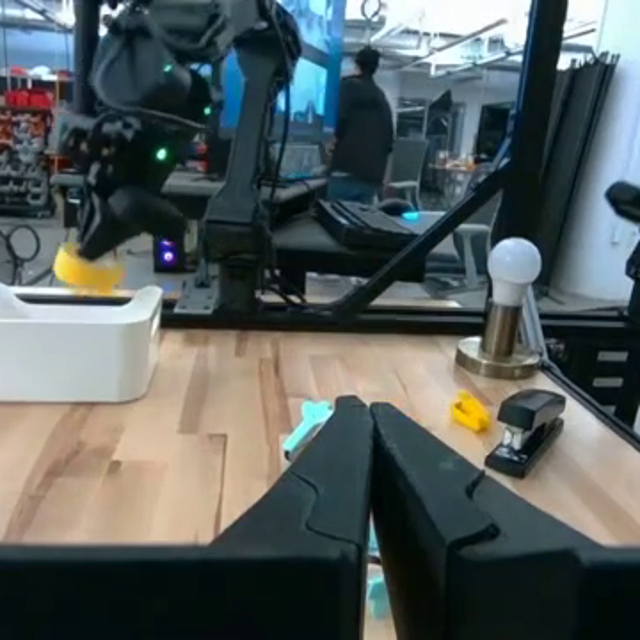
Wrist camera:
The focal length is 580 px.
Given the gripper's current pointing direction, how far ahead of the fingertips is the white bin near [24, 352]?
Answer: Approximately 27.7 cm.
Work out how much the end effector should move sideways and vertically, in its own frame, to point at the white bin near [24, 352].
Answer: It's 21.8 cm left and 10.1 cm down.
